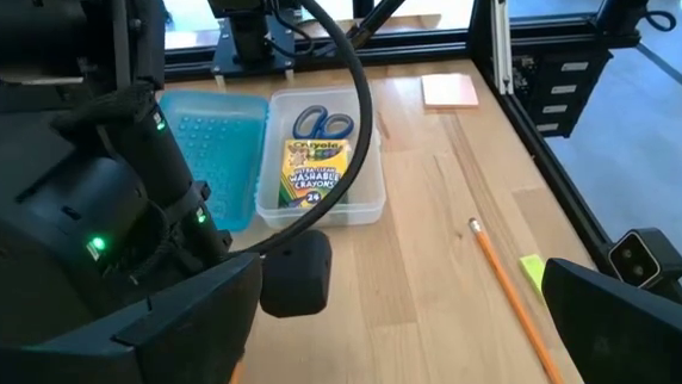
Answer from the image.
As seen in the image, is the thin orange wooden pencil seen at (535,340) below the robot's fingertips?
yes

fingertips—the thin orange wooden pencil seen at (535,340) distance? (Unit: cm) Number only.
27.1

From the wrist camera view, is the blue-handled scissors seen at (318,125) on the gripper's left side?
yes

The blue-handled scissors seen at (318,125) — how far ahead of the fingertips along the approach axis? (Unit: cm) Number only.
41.7

